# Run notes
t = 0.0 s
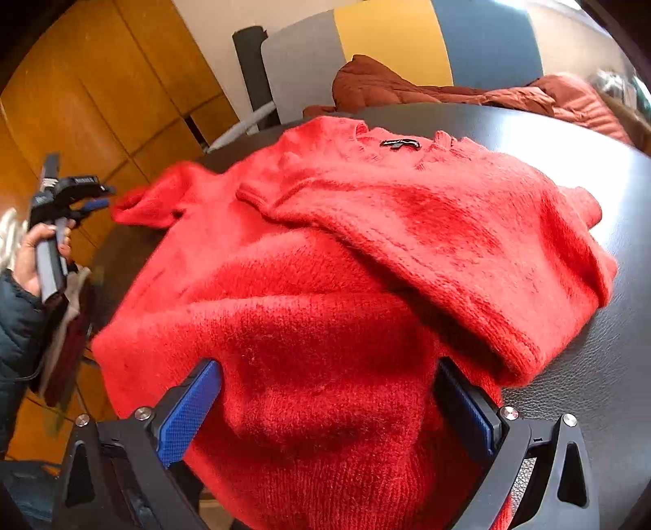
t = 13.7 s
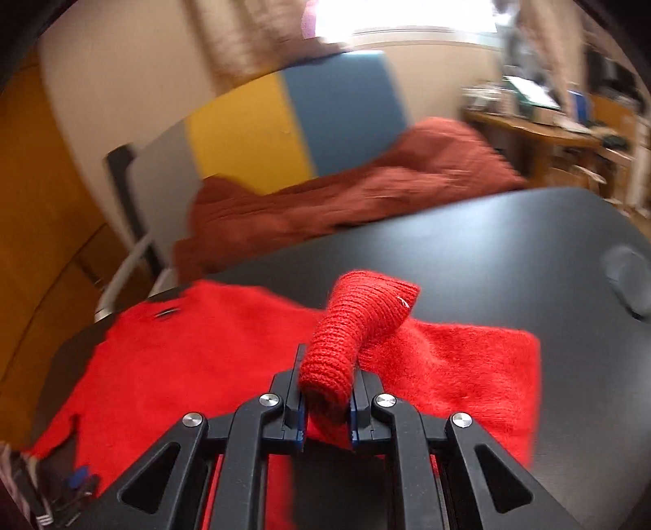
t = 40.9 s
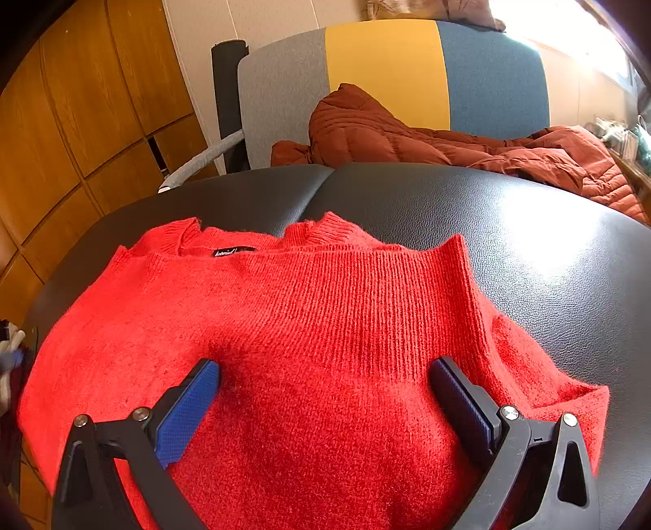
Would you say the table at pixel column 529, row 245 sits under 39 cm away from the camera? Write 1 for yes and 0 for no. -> 1
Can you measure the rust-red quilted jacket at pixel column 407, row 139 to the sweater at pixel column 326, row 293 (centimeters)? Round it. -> 44 cm
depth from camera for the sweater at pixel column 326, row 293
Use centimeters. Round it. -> 14 cm
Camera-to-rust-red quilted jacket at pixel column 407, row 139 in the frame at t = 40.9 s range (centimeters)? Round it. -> 42 cm
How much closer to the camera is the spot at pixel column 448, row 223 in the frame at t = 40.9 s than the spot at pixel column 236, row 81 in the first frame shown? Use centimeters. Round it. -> 88 cm
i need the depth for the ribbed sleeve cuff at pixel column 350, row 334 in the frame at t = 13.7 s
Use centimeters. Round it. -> 10 cm
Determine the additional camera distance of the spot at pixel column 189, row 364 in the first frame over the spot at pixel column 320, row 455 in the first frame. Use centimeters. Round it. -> 2 cm
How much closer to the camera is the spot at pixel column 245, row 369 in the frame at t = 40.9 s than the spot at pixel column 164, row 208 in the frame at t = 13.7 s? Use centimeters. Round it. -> 72 cm
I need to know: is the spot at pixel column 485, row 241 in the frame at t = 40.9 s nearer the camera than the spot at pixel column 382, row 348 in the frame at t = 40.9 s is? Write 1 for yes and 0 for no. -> 0
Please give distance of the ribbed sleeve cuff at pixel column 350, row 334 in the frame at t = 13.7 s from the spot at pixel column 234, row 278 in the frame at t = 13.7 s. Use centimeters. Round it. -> 33 cm
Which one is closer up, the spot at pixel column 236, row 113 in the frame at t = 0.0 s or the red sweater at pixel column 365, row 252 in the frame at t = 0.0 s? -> The red sweater at pixel column 365, row 252 in the frame at t = 0.0 s
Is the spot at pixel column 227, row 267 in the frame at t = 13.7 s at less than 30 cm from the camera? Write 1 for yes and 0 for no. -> 0
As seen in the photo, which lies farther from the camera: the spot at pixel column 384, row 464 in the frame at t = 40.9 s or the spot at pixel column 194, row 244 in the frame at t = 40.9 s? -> The spot at pixel column 194, row 244 in the frame at t = 40.9 s
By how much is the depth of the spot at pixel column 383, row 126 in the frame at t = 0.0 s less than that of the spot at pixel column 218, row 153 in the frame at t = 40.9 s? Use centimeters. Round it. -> 44 cm
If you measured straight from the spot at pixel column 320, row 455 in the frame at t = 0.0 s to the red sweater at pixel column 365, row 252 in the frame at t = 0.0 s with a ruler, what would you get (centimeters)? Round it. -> 9 cm
